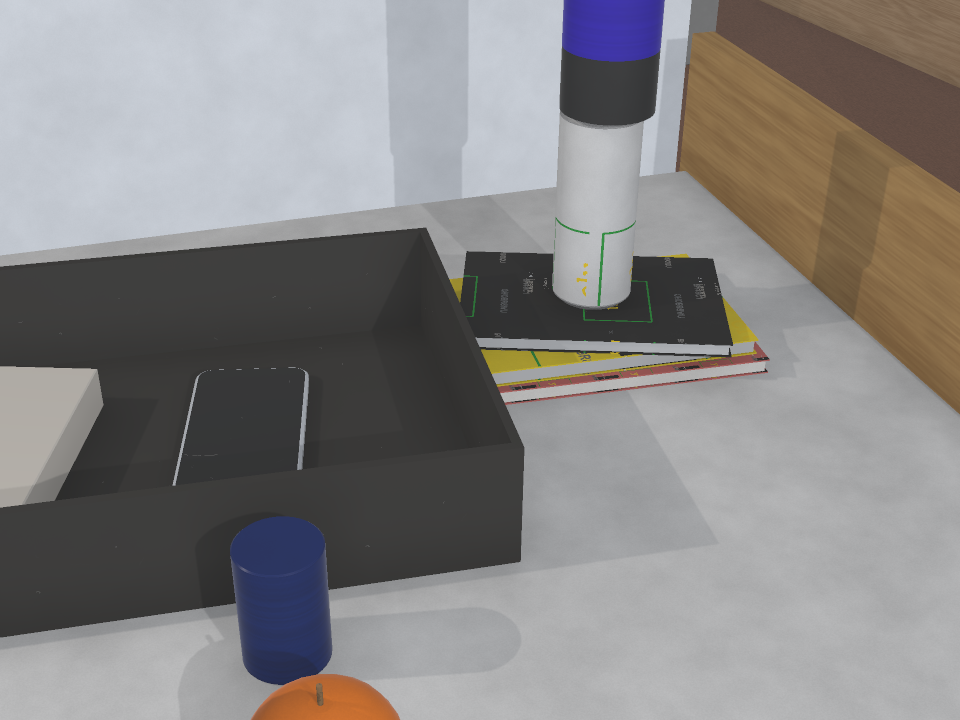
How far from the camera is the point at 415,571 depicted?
680mm

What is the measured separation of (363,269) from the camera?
0.87 metres

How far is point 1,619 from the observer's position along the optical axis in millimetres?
636

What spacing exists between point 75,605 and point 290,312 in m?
0.29

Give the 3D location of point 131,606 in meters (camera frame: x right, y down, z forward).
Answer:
(-0.175, 0.124, 0.650)

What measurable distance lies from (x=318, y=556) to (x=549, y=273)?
14.62 inches

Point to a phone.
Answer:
(244, 424)

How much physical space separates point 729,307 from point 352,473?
1.166 feet

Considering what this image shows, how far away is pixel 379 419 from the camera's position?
80.2 cm

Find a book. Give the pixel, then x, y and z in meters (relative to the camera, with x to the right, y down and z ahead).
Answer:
(639, 324), at (0.104, -0.023, 0.849)

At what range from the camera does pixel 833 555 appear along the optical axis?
2.298ft

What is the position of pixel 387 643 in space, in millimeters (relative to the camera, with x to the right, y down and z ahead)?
(-46, 140, 640)

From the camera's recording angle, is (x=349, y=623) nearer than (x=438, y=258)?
Yes

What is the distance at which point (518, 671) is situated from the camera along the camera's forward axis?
625 mm

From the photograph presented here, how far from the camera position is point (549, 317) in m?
0.85

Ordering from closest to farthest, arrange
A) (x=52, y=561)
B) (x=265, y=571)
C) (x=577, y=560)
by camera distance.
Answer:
(x=265, y=571) → (x=52, y=561) → (x=577, y=560)

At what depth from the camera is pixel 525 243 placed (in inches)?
40.10

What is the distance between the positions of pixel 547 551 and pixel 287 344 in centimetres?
26.9

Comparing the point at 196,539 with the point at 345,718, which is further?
the point at 196,539
